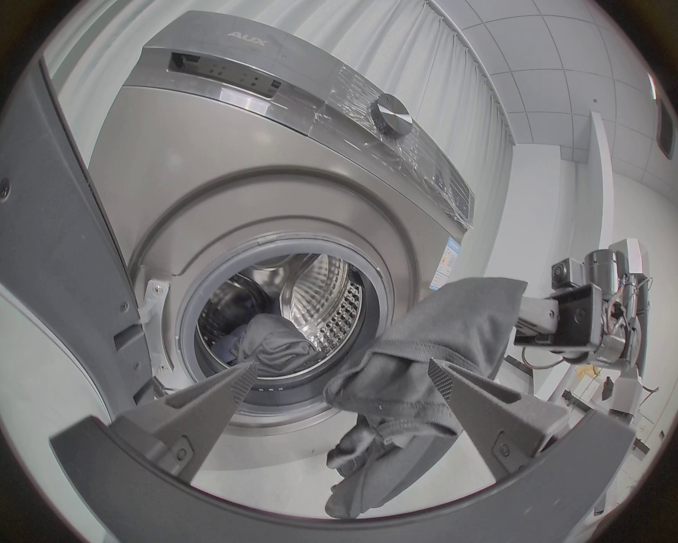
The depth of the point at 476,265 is 168.3 centimetres.
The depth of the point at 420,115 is 79.5 centimetres.
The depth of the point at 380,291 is 28.9 centimetres.
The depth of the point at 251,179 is 15.9 centimetres.
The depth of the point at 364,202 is 22.6 centimetres.
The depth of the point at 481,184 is 130.2 centimetres.
